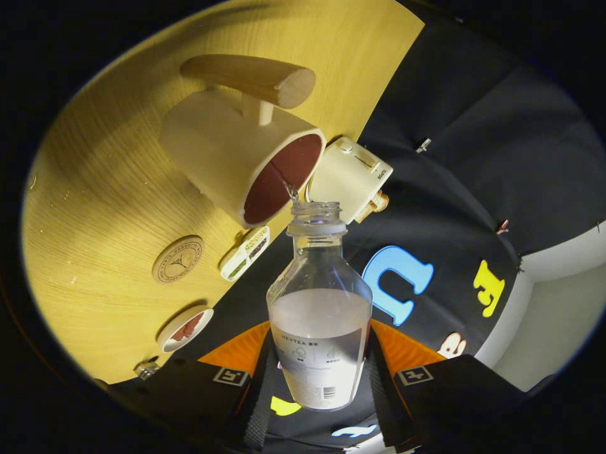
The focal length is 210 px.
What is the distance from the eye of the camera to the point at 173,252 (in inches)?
8.28

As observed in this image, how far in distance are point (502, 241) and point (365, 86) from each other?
1372 mm

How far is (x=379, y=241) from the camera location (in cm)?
80.4

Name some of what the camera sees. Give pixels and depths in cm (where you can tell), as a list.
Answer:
- thick wooden handle (261, 77)
- yellow wooden table (99, 208)
- small white round dish (185, 328)
- stamped emblem (178, 260): 22.6 cm
- clear plastic bottle (320, 328)

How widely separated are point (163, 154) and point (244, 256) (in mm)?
312

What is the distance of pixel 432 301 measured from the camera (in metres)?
0.732

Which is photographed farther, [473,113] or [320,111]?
[473,113]

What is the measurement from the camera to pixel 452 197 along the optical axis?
3.060ft

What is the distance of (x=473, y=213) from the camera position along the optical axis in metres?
0.920

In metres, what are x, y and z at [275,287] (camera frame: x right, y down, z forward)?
(-0.016, 0.038, 0.109)

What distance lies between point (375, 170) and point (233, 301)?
640 mm

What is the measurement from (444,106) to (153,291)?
1.217m

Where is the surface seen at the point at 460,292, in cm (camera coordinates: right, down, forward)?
(77.0, 37.2, 75.5)

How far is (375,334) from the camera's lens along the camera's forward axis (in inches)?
4.17

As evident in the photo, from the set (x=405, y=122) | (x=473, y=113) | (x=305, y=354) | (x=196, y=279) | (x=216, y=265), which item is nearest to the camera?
(x=305, y=354)

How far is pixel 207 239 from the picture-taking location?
27.8 centimetres

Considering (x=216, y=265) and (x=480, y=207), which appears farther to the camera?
(x=480, y=207)

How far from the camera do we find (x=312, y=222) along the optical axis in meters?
0.103
